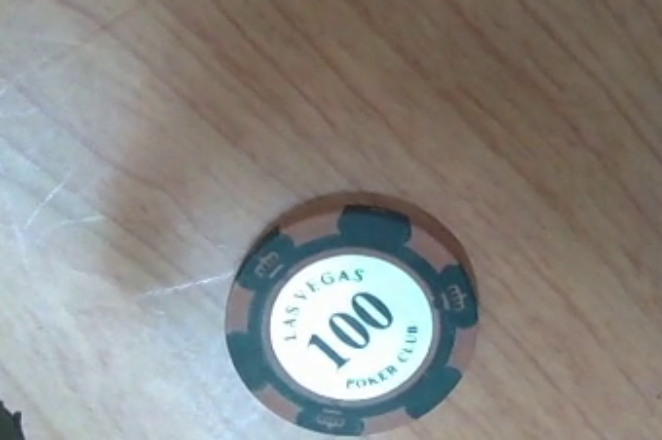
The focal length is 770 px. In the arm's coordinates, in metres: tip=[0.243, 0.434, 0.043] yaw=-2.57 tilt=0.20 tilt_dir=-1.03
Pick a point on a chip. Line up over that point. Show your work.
Chip: at (351, 318)
Where the gripper would land: (368, 307)
Offset right in the picture: about -0.002 m
Offset up in the picture: about -0.002 m
Picture right, in the arm's axes = (cos(yaw), sin(yaw)) = (cos(-2.57), sin(-2.57)) = (-0.841, -0.541)
Picture up, in the arm's axes = (-sin(yaw), cos(yaw)) = (0.541, -0.841)
Move = offset right * picture right + offset up * picture up = -0.002 * (-0.841, -0.541) + (-0.002) * (0.541, -0.841) = (0.001, 0.003) m
New position = tip + move = (0.243, 0.434) + (0.001, 0.003) = (0.244, 0.437) m
Length of the move = sqrt(0.001^2 + 0.003^2) = 0.003 m
Lined up before moving (within 0.02 m)? 0.003 < 0.02, so yes
